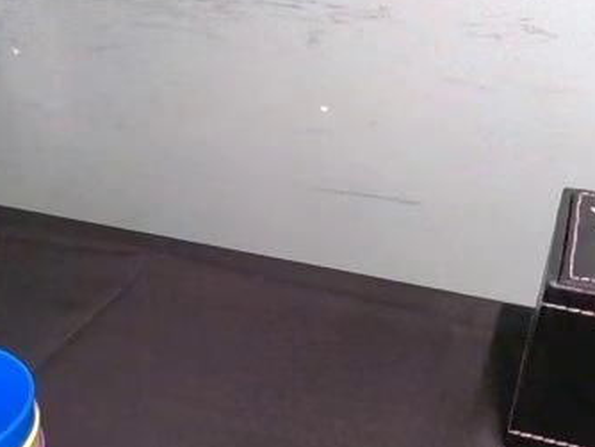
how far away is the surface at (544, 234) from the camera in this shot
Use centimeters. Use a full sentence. The surface at (544, 234) sits 72.5 centimeters from the camera.
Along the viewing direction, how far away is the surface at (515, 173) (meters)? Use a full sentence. The depth of the surface at (515, 173) is 0.711 meters.
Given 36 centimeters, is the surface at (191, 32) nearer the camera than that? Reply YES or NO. NO
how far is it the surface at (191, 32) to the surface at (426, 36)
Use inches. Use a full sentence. As the crow flies, the surface at (191, 32) to the surface at (426, 36) is 9.9 inches.
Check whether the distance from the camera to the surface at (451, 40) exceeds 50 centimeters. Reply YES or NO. YES
